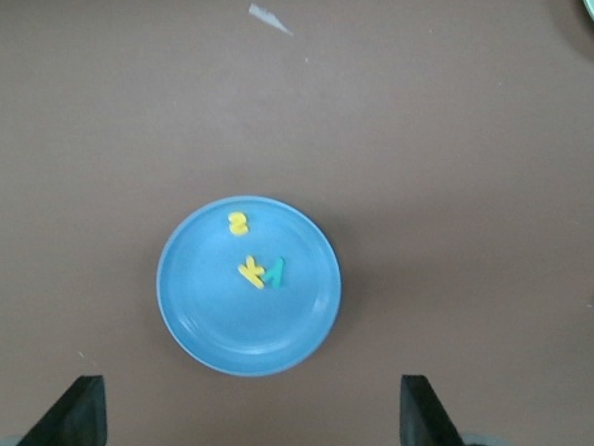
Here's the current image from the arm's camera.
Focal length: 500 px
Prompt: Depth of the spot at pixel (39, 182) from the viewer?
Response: Approximately 54.1 centimetres.

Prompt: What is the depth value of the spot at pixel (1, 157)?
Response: Approximately 53.5 centimetres.

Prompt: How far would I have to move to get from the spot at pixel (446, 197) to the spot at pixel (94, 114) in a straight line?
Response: Approximately 39.8 centimetres.

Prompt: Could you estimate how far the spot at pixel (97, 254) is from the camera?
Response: Approximately 55.5 centimetres.

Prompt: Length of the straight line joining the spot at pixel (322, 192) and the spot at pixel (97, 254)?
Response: Approximately 26.1 centimetres.

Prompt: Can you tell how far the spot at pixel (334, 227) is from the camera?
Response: Approximately 56.0 centimetres.

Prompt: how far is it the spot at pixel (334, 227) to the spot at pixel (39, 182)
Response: Approximately 33.0 centimetres.

